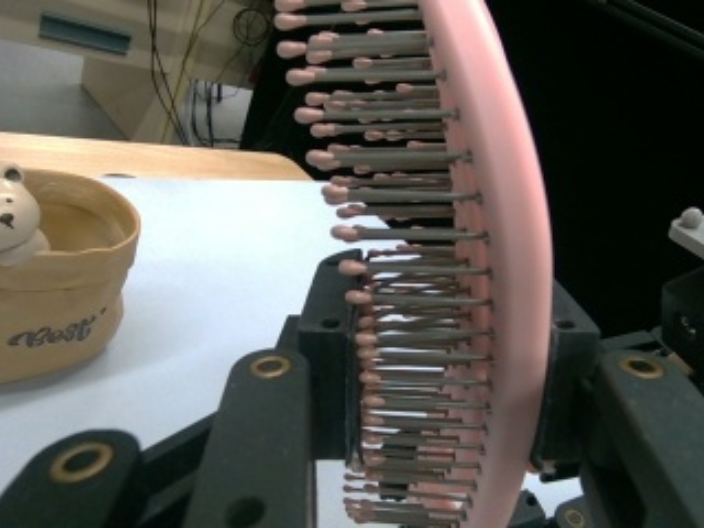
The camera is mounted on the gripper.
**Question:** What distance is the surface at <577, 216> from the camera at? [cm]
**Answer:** 105.1

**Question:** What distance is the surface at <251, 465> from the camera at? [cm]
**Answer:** 5.6

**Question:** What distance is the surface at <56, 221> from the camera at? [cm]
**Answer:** 25.2

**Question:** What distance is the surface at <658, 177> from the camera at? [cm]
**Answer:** 92.0

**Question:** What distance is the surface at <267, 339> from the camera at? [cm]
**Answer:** 32.7

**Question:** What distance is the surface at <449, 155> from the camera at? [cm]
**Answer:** 7.8

